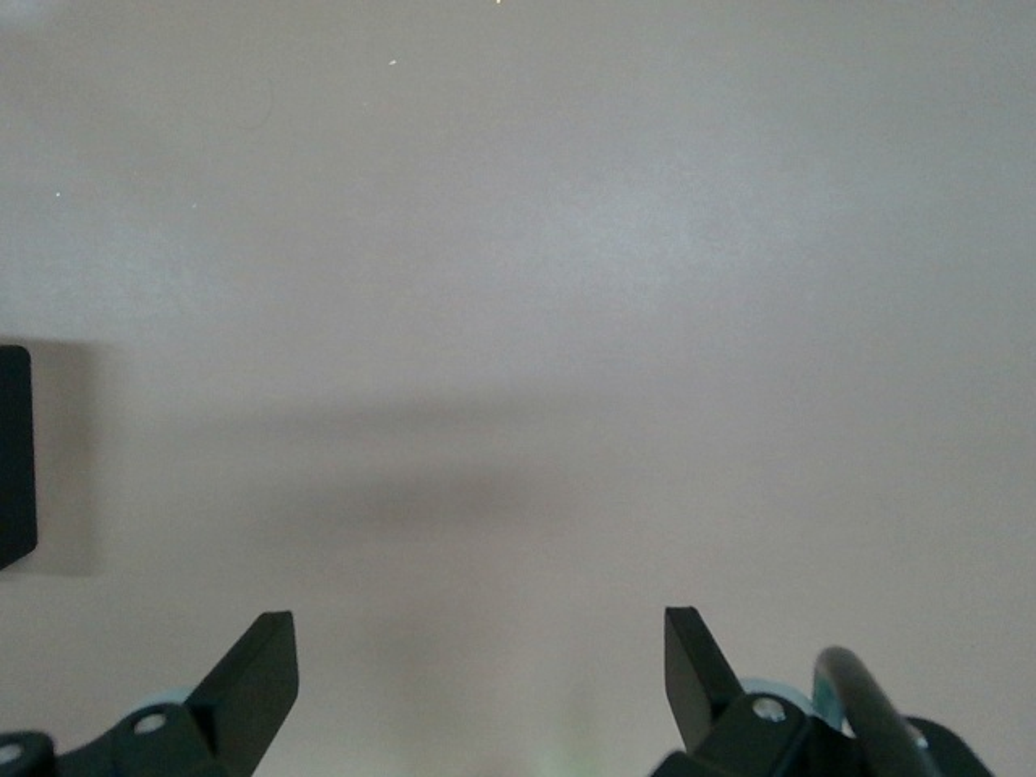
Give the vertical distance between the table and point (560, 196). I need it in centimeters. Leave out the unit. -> 0.0
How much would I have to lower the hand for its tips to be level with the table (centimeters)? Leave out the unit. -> 46.8
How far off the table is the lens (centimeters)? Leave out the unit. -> 62.2
